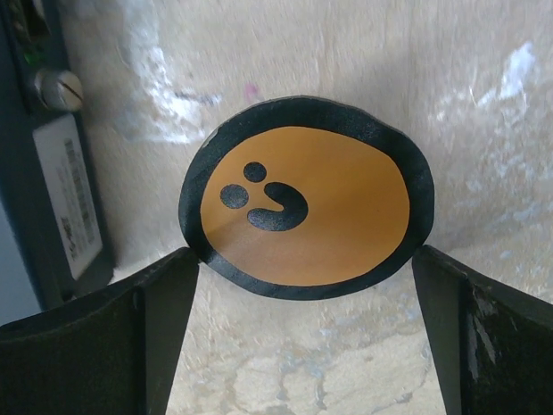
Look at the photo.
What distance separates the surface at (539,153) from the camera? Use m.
Around 0.124 m.

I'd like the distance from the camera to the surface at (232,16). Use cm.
Around 11.3 cm.

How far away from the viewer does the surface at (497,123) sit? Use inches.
Around 4.8 in.

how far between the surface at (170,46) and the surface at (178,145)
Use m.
Around 0.031 m.

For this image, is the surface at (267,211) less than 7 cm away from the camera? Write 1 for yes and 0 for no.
0

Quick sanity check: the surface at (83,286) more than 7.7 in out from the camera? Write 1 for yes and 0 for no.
0

